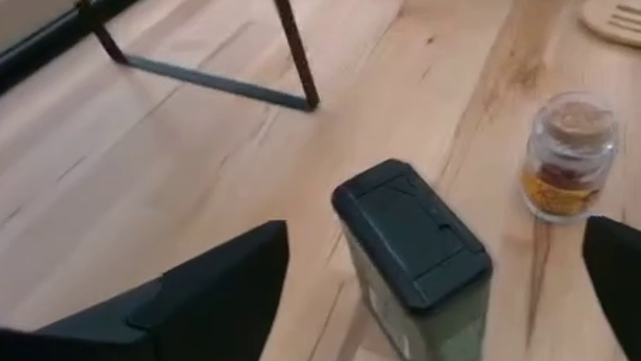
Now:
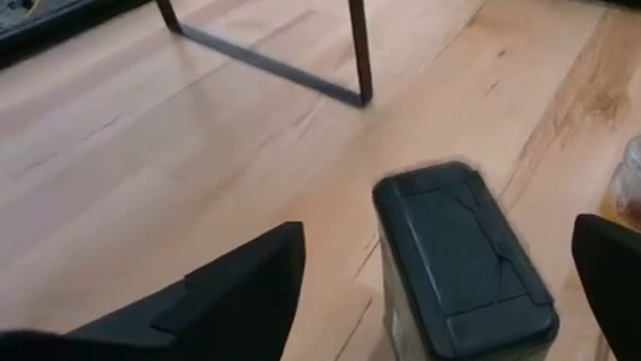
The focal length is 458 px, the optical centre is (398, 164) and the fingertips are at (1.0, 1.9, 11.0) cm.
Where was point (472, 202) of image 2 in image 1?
[411, 189]
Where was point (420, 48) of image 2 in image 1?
[356, 46]
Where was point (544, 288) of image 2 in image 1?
[477, 240]
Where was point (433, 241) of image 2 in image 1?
[388, 225]
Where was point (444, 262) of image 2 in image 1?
[401, 240]
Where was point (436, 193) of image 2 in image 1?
[381, 188]
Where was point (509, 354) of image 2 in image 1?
[462, 294]
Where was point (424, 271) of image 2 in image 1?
[387, 250]
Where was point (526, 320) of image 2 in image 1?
[469, 267]
